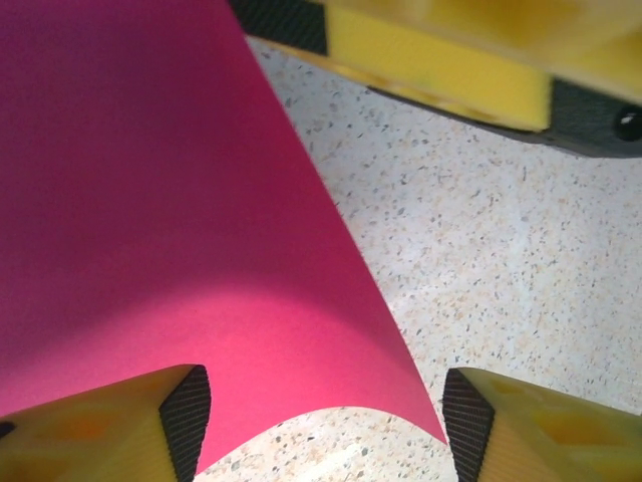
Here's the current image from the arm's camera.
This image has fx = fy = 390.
1. Which is the more distant of the spot at (x=361, y=36) and the spot at (x=581, y=275)?
The spot at (x=581, y=275)
2. For this photo, is the spot at (x=207, y=246) or the spot at (x=456, y=348) closer to the camera?
The spot at (x=207, y=246)
3. How far is the spot at (x=229, y=235) from me, looking through this camera? Measure in mm.
130 mm
4. What's the distance from my viewpoint to the spot at (x=131, y=356)? Measure in mm.
119 mm
5. The spot at (x=206, y=393) — depth? Measure in mm.
91 mm
